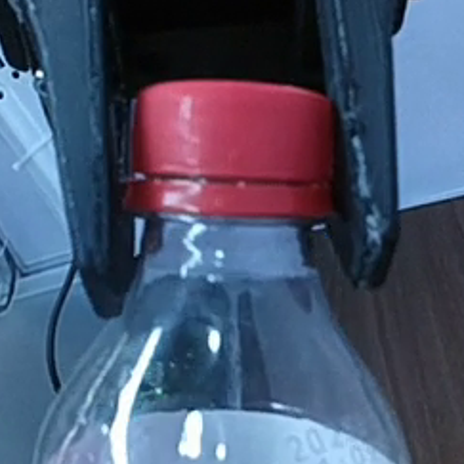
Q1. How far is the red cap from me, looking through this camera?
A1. 7.8 centimeters

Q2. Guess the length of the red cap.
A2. 2.7 centimeters

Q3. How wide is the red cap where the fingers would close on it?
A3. 1.7 centimeters

